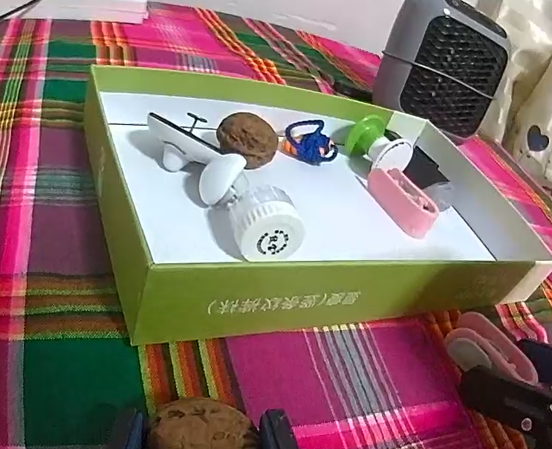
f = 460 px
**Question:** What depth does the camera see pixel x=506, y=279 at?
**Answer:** Approx. 21.5 centimeters.

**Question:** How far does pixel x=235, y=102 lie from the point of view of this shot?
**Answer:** Approx. 25.6 centimeters.

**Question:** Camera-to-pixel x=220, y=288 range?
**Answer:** Approx. 13.1 centimeters.

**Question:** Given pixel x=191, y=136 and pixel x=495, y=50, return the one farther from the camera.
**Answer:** Pixel x=495, y=50.

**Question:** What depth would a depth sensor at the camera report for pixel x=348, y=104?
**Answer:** Approx. 28.9 centimeters.

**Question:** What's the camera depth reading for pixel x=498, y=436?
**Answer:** Approx. 16.4 centimeters.

